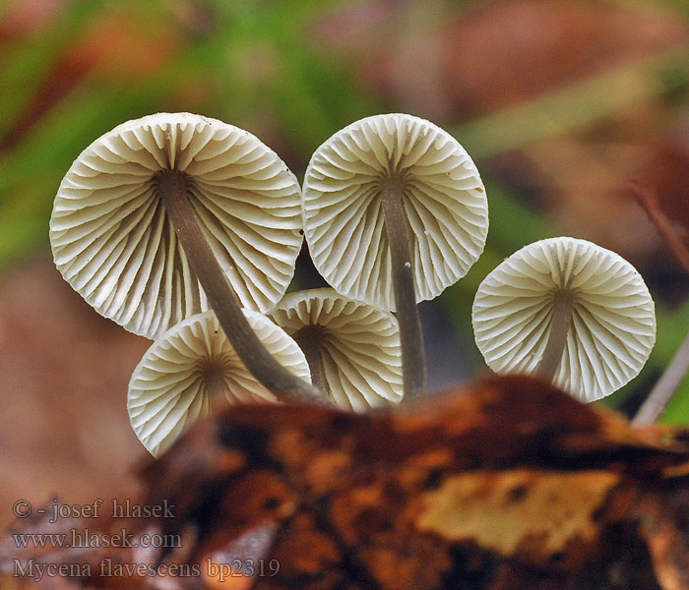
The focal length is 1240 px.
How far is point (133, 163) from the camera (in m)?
0.073
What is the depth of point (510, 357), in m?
0.077
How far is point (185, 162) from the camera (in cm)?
7.3
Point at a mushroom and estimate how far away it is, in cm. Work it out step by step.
Position in the image: (180, 229)
Edges: (76, 160), (314, 390)
Span in the image = √((314 − 76)² + (390 − 160)²) = 331 px
Real span ≈ 2.0 cm
Depth = focal length × real span ÷ span in the image = 1240 × 2.0 ÷ 331 = 7.5 cm
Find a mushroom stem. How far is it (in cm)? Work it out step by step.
Position in the image: (226, 296)
Edges: (157, 174), (287, 400)
Span in the image = √((287 − 157)² + (400 − 174)²) = 261 px
Real span ≈ 1.5 cm
Depth = focal length × real span ÷ span in the image = 1240 × 1.5 ÷ 261 = 7.1 cm
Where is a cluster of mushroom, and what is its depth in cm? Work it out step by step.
Position in the image: (365, 236)
Edges: (50, 236), (651, 310)
Span in the image = √((651 − 50)² + (310 − 236)²) = 606 px
Real span ≈ 3.7 cm
Depth = focal length × real span ÷ span in the image = 1240 × 3.7 ÷ 606 = 7.6 cm
